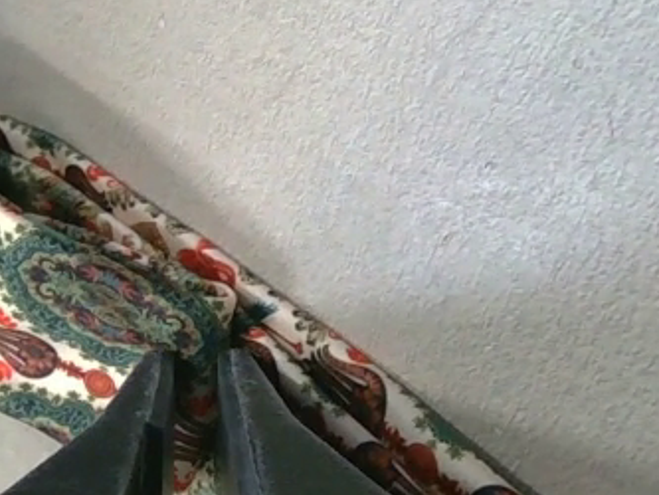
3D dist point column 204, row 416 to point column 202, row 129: 5.0 centimetres
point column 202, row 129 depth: 15.2 centimetres
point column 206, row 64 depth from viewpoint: 14.8 centimetres
